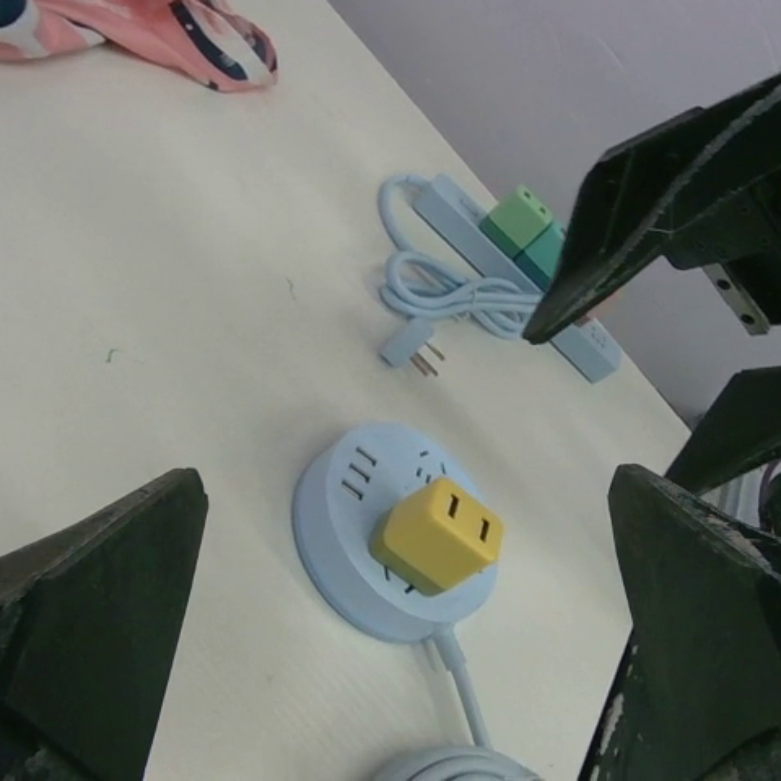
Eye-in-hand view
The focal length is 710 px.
Any idea how wide the plug is?
Answer:
4.7 cm
Estimate the camera's range to the plug.
Answer:
29.5 cm
What's the range from the camera to the socket?
Answer:
32.3 cm
